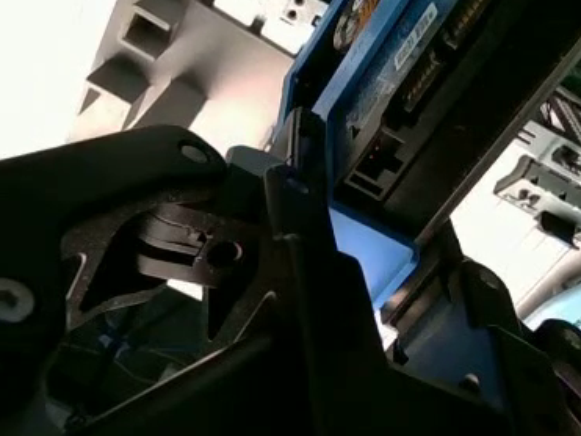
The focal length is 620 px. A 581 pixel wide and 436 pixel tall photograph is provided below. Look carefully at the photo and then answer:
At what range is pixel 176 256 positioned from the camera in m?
0.119

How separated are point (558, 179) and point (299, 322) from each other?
315 mm

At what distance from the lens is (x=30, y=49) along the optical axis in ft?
1.631

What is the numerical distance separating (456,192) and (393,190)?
0.014 metres

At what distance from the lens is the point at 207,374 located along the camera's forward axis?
7.7cm

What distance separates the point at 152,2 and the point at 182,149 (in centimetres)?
35.8

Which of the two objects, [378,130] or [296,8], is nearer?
[378,130]

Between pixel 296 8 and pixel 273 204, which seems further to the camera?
pixel 296 8

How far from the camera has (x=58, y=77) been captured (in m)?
0.508

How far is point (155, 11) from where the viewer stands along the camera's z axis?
0.426 meters

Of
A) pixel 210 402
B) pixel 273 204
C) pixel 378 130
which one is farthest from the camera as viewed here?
pixel 378 130

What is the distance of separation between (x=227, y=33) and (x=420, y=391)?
41.5 cm

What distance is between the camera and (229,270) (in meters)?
0.122

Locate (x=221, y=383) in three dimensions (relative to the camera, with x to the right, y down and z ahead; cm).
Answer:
(-0.8, 2.0, 7.7)

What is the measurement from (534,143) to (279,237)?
236mm

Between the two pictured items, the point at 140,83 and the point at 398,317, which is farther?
the point at 140,83

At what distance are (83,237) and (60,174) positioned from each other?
1.0 centimetres

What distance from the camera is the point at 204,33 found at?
0.464m

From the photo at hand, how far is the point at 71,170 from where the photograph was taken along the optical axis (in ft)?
0.308

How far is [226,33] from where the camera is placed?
1.515ft

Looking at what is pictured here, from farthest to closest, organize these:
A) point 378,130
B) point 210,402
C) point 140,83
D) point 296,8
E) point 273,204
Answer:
point 140,83, point 296,8, point 378,130, point 273,204, point 210,402

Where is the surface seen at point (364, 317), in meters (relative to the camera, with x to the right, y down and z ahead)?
(0.011, 0.015, 0.090)

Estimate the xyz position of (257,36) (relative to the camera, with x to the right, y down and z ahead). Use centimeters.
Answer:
(-2.4, -13.4, 46.3)
